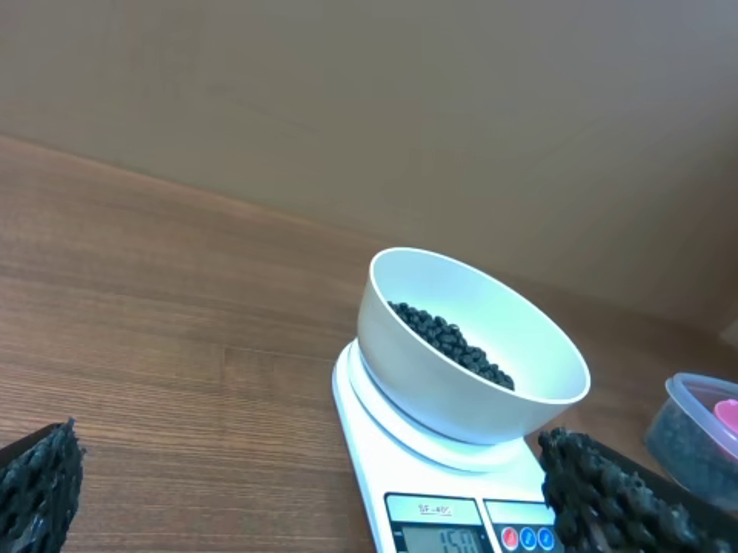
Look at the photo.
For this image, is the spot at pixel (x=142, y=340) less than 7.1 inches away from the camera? No.
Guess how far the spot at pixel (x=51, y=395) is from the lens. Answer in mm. 266 millimetres.
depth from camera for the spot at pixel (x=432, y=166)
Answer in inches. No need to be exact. 26 inches.
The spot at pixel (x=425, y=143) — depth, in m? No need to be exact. 0.63 metres.
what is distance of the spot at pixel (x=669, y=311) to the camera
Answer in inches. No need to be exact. 36 inches.
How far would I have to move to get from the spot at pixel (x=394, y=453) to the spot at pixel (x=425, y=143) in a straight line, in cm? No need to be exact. 42 centimetres.
